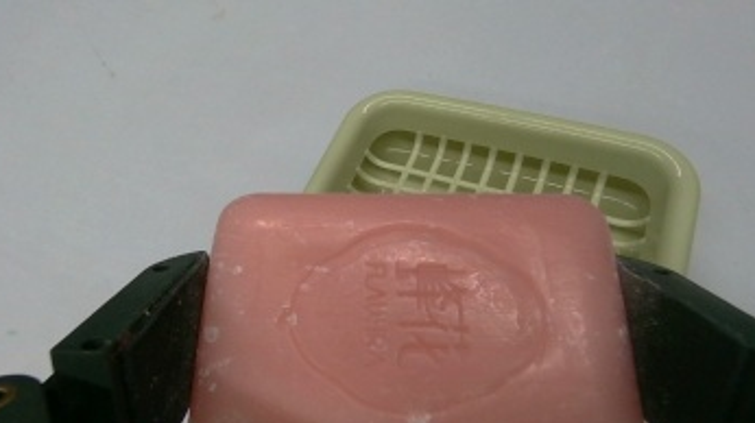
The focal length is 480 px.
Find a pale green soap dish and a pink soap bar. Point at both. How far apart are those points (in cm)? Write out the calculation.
Pale green soap dish: at (420, 142), depth ≈ 18.9 cm
Pink soap bar: at (413, 354), depth ≈ 7.9 cm
Gap in the image plane ≈ 6.4 cm
Depth gap = 18.9 - 7.9 = 11.0 cm
Distance = √(gap in the image plane² + depth gap²) = √(6.4² + 11.0²) = 12.7 cm
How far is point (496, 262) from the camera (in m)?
0.084
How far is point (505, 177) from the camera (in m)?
0.180
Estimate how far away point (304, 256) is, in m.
0.086
